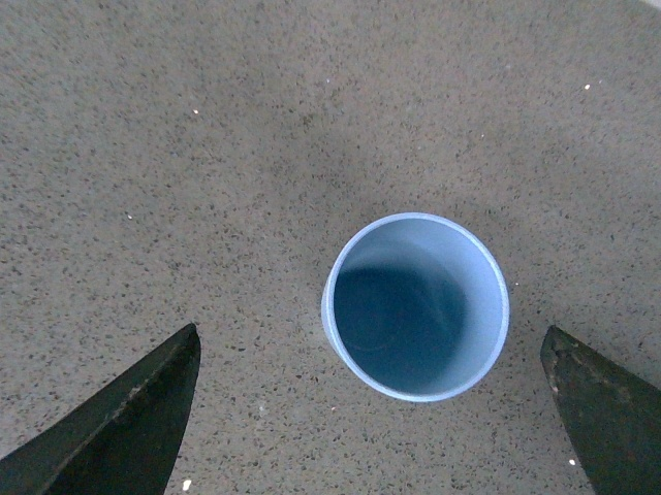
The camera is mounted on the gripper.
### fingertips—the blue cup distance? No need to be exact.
The straight-line distance between the gripper tips and the blue cup is 16 cm.

